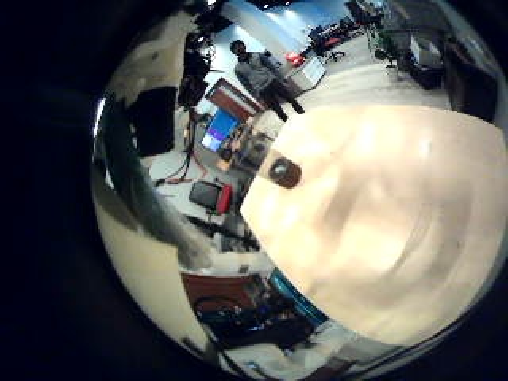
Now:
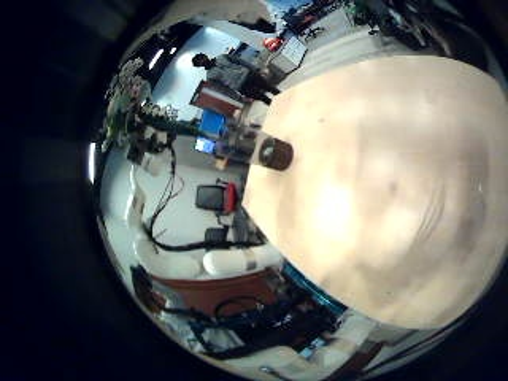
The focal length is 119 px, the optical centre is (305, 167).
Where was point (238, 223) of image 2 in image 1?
[228, 225]
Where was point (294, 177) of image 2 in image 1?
[298, 197]
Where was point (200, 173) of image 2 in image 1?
[202, 169]
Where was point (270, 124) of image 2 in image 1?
[284, 144]
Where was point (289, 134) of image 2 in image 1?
[301, 158]
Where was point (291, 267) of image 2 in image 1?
[279, 277]
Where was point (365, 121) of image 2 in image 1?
[370, 162]
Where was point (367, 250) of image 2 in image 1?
[353, 270]
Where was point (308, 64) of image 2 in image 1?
[325, 86]
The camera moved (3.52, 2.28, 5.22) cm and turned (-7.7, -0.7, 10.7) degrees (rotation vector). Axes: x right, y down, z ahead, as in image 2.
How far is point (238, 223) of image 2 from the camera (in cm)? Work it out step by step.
In image 1: (228, 225)
Lens distortion: too large to triangulate
Estimated depth ≈ 129.8 cm
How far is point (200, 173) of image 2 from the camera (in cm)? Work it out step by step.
In image 1: (202, 169)
Lens distortion: too large to triangulate
Estimated depth ≈ 190.5 cm
